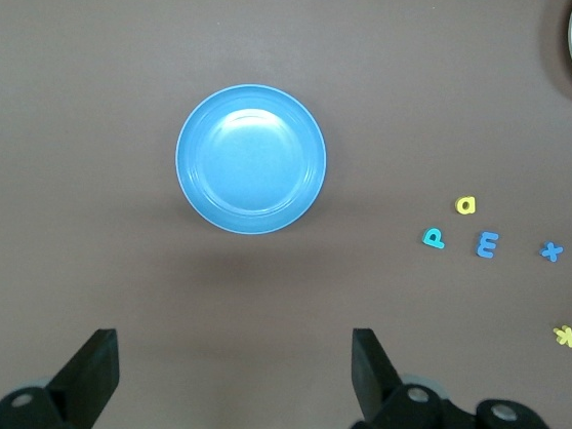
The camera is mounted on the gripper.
Does the TCP fall short of the blue plate at (x=250, y=160) after 200 mm along its heading? Reply YES or NO.
Answer: YES
